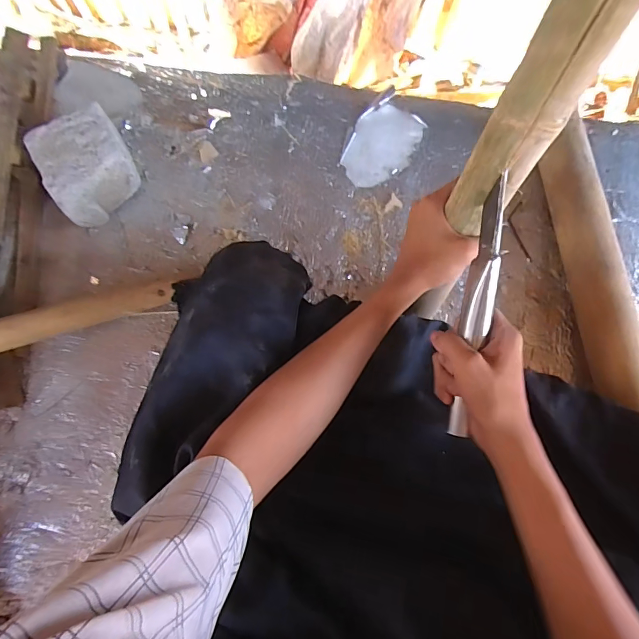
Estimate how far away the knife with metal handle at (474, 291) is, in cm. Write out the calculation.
Opposite edges: (506, 171), (451, 435)
True size: about 26.7 cm
Size in pixels = sqrt((506 - 451)^2 + (435 - 171)^2) = 270 px
Focal length: about 410 px
Depth = focal length * true size / size in pixels = 410 * 26.7 / 270 = 40.5 cm
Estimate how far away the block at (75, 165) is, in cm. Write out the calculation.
Opposite edges: (57, 117), (108, 221)
True size: about 16.9 cm
Size in pixels = sqrt((108 - 57)^2 + (221 - 117)^2) = 116 px
Depth = focal length * true size / size in pixels = 410 * 16.9 / 116 = 59.7 cm
